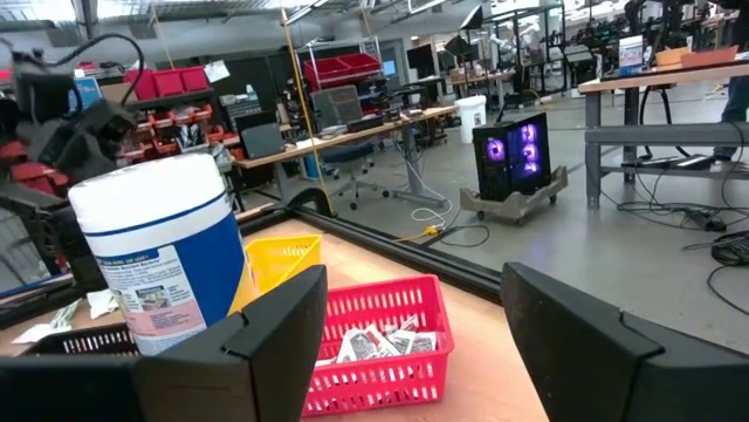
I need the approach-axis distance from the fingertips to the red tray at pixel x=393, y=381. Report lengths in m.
0.140 m.
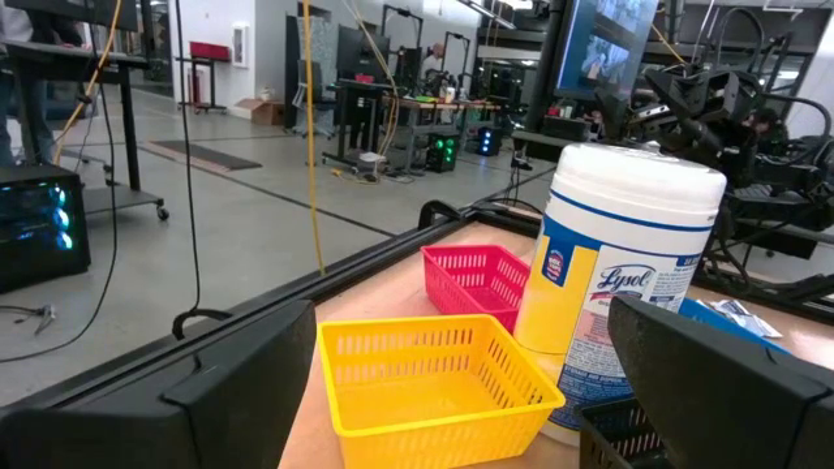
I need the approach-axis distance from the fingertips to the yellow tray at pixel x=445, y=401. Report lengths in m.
0.176 m.
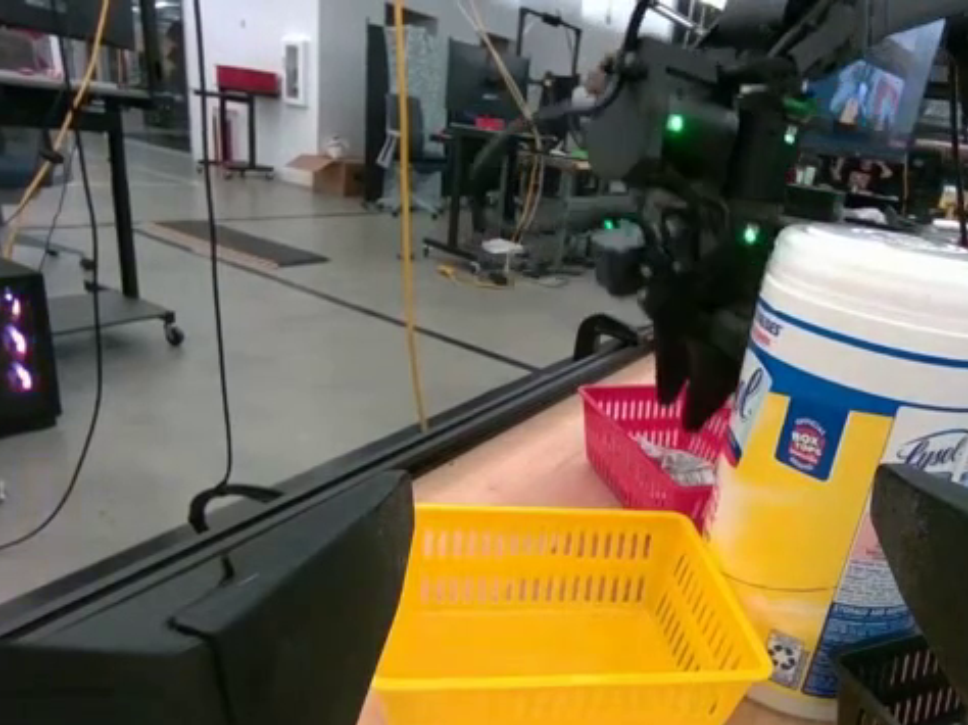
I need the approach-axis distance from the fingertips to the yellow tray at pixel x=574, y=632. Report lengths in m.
0.172 m.
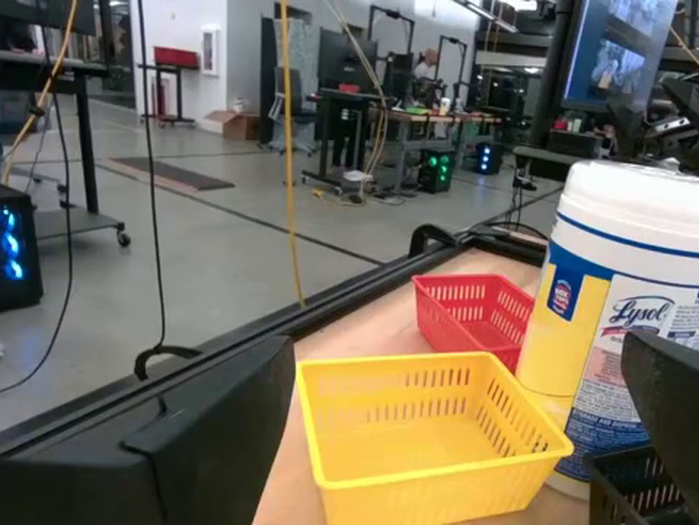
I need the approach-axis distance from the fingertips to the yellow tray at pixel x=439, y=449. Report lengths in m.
0.176 m.
